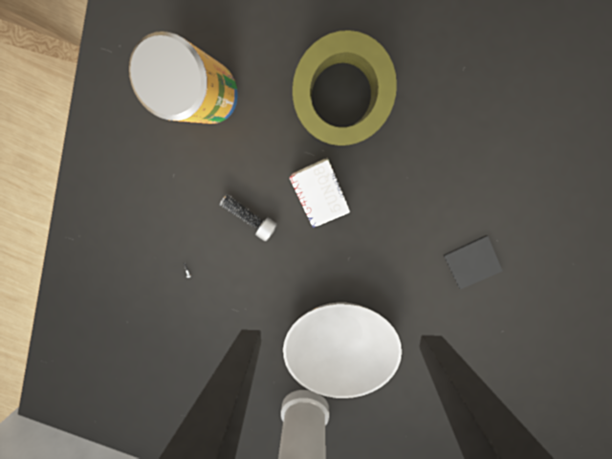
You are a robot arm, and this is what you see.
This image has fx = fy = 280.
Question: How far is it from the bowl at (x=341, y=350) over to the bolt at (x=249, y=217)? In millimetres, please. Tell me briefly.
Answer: About 283 mm apart.

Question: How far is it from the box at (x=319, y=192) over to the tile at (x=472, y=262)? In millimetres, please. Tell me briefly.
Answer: About 257 mm apart.

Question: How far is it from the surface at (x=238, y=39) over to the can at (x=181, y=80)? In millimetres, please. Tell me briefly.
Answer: About 129 mm apart.

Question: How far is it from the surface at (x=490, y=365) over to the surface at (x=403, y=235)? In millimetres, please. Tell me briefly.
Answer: About 295 mm apart.

